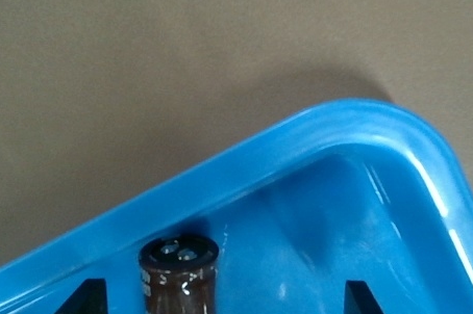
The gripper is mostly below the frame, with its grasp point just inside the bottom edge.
From the jaws, how far left or right is the dark brown cylindrical capacitor at x=179, y=269? Measure in millimetres. A rough figure will do. Just the number. Use signs: + is right.
-14
Report the horizontal and vertical correction that brings the gripper in line with the tray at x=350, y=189. Measure in millimetres. A rough figure will do. Just the number. Positive means right and up.
+49, +47
by how far is the dark brown cylindrical capacitor at x=179, y=269 above or below the gripper axis in the wrist cam image
Measure in millimetres. A rough figure will do. Just the number. Use signs: + is up.
+23
